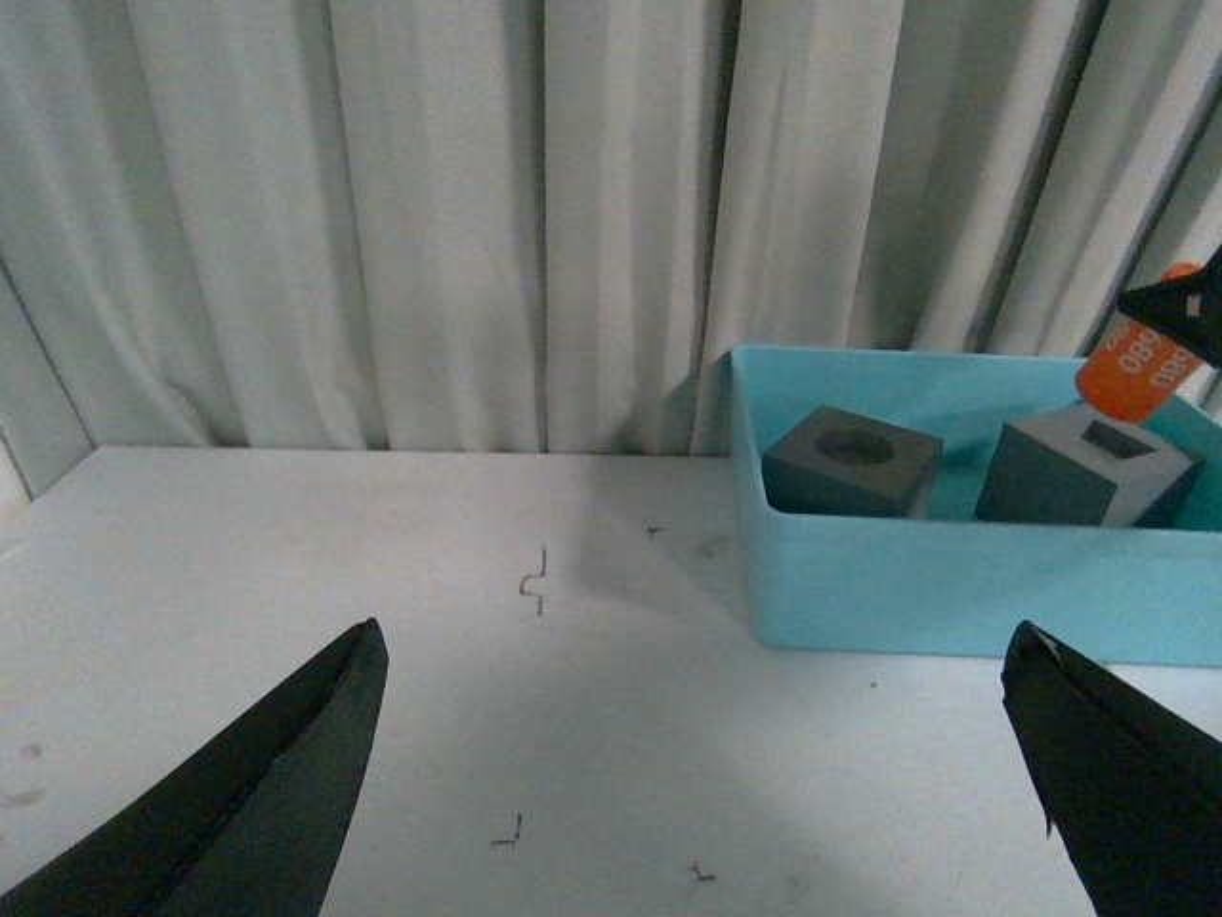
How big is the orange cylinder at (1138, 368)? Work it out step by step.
Real size ≈ 5.1 cm
Edges: (1107, 414), (1161, 335)
Size in pixels = √((1161 - 1107)² + (414 - 335)²) = 96 px
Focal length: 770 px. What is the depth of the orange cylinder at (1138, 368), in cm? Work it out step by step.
Depth = focal length × real size / size in pixels = 770 × 5.1 / 96 = 40.9 cm
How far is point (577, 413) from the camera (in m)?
0.636
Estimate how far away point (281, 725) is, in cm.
7.8
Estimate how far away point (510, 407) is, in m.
0.637
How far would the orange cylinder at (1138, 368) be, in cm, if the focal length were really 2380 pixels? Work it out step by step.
Depth = focal length × real size / size in pixels = 2380 × 5.1 / 96 = 126.4 cm
